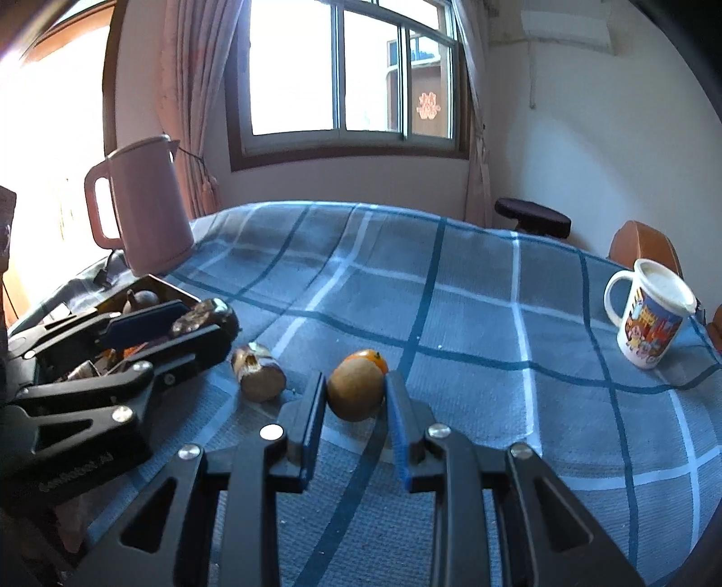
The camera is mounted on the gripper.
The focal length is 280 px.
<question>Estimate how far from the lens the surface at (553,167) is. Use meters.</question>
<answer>Estimated at 1.586 m.</answer>
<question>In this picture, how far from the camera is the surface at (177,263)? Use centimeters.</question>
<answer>39.5 cm, roughly.</answer>
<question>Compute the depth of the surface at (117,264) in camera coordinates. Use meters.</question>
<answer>It's 0.391 m away.</answer>
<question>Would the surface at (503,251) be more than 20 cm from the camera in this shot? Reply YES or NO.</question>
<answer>YES</answer>
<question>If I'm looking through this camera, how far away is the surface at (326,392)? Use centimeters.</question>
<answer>It's 11.6 cm away.</answer>
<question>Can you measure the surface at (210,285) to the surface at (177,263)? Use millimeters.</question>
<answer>~139 mm</answer>
